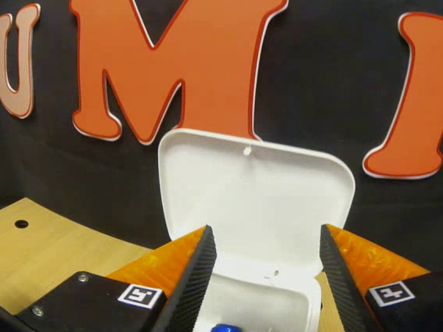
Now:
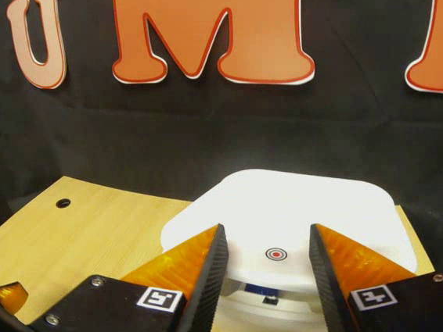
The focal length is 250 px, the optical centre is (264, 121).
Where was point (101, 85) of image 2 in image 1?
[63, 128]
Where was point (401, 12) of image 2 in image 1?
[369, 93]
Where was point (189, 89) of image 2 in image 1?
[143, 152]
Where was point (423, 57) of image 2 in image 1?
[386, 143]
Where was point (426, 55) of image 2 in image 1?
[390, 141]
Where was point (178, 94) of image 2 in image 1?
[132, 154]
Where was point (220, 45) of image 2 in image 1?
[172, 116]
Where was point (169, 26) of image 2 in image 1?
[125, 88]
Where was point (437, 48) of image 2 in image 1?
[403, 133]
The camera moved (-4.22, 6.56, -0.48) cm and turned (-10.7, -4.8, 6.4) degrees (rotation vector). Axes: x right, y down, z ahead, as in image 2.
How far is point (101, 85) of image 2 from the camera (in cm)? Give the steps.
Same point in image 1: (63, 128)
Lens distortion: too large to triangulate
Depth by eye ~ 40.1 cm
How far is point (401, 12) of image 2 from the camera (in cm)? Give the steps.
Same point in image 1: (369, 93)
Lens distortion: too large to triangulate
Depth by eye ~ 29.1 cm
